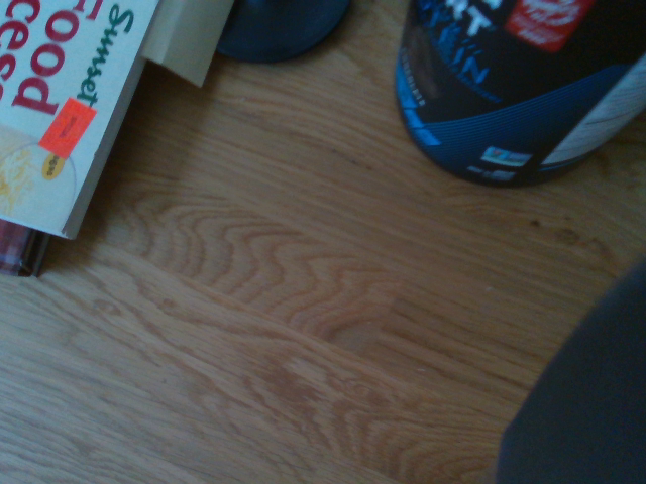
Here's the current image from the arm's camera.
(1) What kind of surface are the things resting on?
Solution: A light brown wood-grain surface
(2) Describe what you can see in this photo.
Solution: A thick Sunset food book with an orange sticker sits at the upper left, with what looks like another book partly under it. A black and blue tub with a red label is at the upper right, and part of a round dark object shows at the top. A plain dark shape fills the lower right corner, and the middle is mostly bare wood grain.
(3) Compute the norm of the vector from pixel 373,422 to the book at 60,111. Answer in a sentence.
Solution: I'd say 23 centimeters.
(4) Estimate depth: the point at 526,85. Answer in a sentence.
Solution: Its depth is about 24 centimeters.
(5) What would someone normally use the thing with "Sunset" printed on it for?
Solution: It's a book about food, so someone would read it for recipes or cooking ideas.
